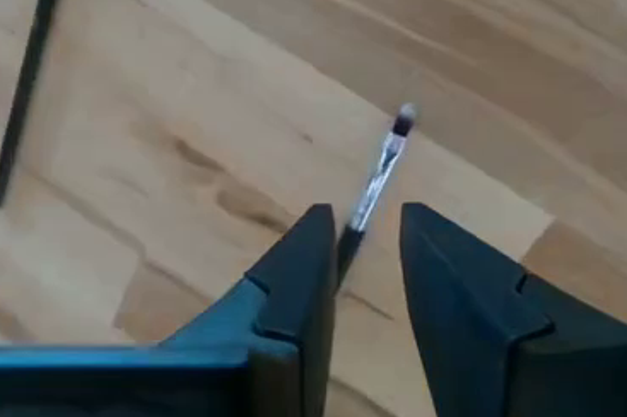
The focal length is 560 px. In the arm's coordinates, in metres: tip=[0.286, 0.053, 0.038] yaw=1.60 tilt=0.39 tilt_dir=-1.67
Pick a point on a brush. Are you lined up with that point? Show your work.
Brush: at (376, 183)
Spot straight below the gripper: (427, 148)
Gap right in the picture: about -0.013 m
Gap up in the picture: about -0.013 m
Picture right, in the arm's axes = (cos(yaw), sin(yaw)) = (cos(1.60), sin(1.60)) = (-0.029, 1.000)
Picture up, in the arm's axes = (-sin(yaw), cos(yaw)) = (-1.000, -0.029)
Move = gap right * picture right + gap up * picture up = -0.013 * (-0.029, 1.000) + (-0.013) * (-1.000, -0.029) = (0.013, -0.013) m
Target = tip + move = (0.286, 0.053) + (0.013, -0.013) = (0.299, 0.040) m
Length of the move = sqrt(0.013^2 + (-0.013)^2) = 0.018 m
Lined up (within 0.02 m)? 0.018 < 0.02, so yes
